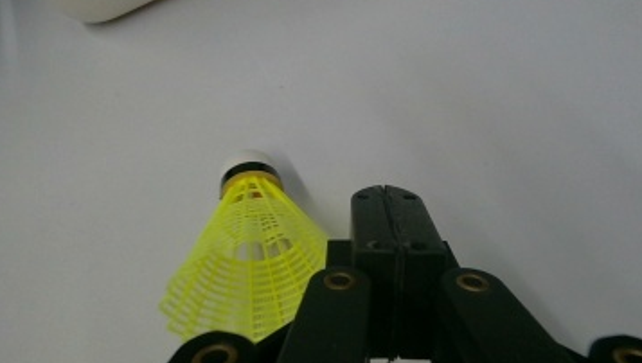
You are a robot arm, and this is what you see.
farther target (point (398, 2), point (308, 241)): point (398, 2)
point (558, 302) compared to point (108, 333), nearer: point (558, 302)
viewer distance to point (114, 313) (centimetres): 17
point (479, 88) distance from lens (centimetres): 19
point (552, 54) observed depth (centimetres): 19
